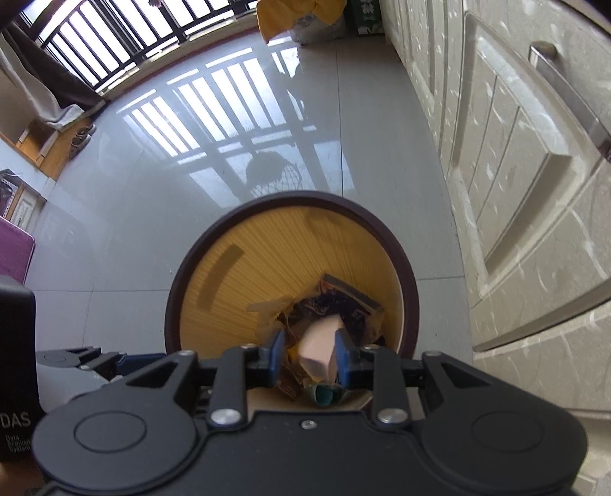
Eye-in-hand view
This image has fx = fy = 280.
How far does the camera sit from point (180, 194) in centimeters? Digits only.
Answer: 75.1
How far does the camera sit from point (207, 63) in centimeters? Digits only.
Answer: 116.9
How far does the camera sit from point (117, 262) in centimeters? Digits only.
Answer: 72.9
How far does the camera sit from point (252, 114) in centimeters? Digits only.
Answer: 81.1
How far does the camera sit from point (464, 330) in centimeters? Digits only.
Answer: 42.0
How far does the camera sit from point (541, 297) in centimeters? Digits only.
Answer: 16.0
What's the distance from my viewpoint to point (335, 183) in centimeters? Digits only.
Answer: 61.0
